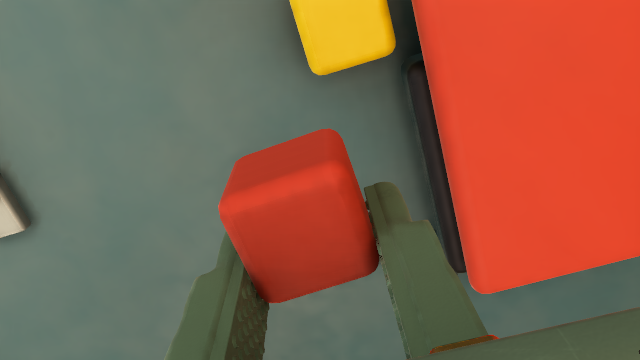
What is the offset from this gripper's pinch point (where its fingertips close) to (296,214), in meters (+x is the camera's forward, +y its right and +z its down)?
(-0.041, -0.005, -0.007)

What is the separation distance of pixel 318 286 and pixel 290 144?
4.1cm

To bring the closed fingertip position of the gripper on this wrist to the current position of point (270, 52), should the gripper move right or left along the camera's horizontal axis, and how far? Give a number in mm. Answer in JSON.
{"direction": "left", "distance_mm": 21}

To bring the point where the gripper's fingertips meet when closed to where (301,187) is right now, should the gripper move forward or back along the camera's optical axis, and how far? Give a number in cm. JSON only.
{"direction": "back", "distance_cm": 4.4}

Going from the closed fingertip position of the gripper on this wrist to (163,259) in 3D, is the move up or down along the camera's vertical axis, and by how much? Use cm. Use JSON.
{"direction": "down", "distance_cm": 2.8}

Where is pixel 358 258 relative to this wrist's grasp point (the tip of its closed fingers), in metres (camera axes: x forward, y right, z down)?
(-0.036, 0.011, 0.005)

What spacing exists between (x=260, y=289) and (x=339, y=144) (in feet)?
0.145

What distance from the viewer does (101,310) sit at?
0.852 feet

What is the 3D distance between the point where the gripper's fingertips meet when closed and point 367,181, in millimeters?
85

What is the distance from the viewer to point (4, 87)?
20.9cm

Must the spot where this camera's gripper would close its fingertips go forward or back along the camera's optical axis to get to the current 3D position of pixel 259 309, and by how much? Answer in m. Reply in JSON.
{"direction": "back", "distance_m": 0.029}

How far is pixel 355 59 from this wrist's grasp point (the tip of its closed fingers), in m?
0.067

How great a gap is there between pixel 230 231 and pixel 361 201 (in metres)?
0.034

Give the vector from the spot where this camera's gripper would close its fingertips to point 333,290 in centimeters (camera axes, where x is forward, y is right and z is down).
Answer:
(10.6, 0.9, 4.7)

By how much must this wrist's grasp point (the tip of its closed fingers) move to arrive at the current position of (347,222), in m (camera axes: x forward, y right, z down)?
(-0.040, 0.008, -0.005)

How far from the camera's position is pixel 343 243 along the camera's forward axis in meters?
0.114

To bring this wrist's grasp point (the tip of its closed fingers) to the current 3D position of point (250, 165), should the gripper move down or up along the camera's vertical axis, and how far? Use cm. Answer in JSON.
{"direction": "up", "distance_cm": 1.9}

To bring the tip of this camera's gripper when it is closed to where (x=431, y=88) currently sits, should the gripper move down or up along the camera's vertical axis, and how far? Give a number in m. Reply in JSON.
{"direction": "up", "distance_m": 0.051}

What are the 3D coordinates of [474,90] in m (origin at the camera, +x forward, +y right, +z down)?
(0.169, 0.058, -0.033)

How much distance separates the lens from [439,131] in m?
0.182
